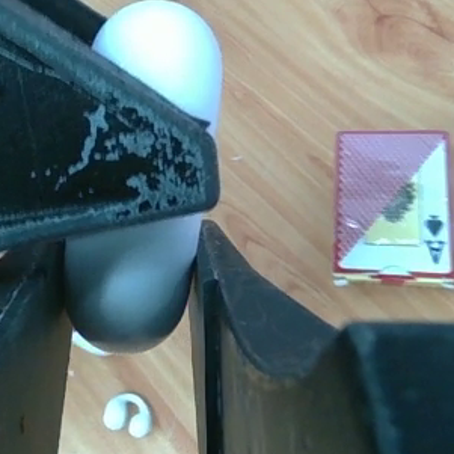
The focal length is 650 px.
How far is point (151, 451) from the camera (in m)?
0.38
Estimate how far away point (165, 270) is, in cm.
12.0
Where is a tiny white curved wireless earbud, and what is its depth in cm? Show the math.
Location: (118, 406)
Edge pixels: (105, 406), (151, 421)
Apparent span = sqrt((151 - 105)^2 + (421 - 406)^2) = 48 px
True span ≈ 2.8 cm
Depth = focal length * true span / apparent span = 650 * 2.8 / 48 = 37.9 cm
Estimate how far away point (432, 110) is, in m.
0.41
